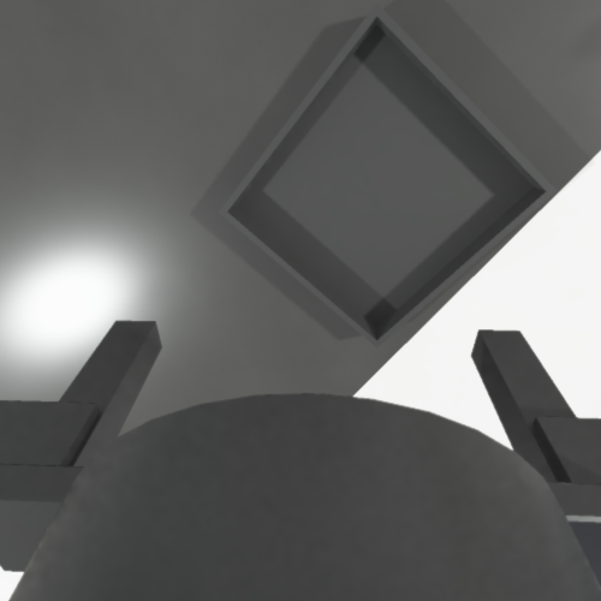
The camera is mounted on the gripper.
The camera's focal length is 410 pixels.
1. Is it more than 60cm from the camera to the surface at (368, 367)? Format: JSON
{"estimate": false}
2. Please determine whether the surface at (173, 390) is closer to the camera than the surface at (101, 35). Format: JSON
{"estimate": false}
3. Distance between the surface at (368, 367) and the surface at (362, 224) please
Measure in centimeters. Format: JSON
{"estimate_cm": 9.1}
